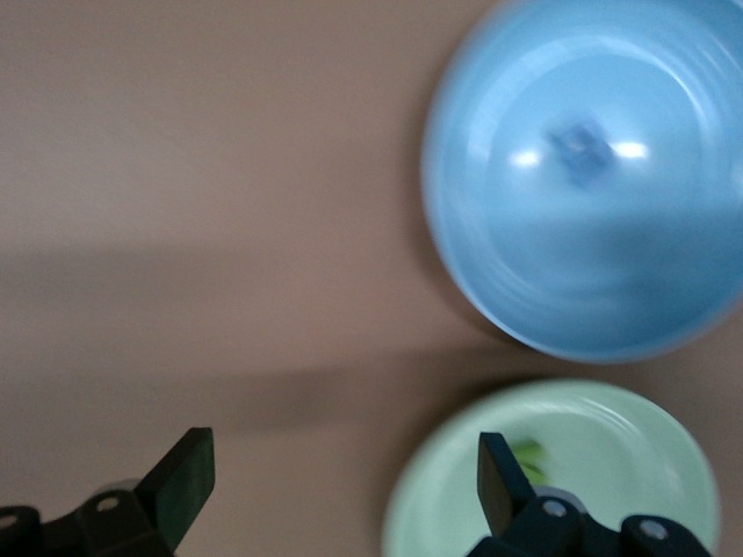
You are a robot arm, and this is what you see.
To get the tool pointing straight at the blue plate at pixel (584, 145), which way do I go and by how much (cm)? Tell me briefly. Just 12.4 cm to the right and 13.0 cm up.
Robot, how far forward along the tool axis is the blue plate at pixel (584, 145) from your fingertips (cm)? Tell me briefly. Estimated 9.1 cm.
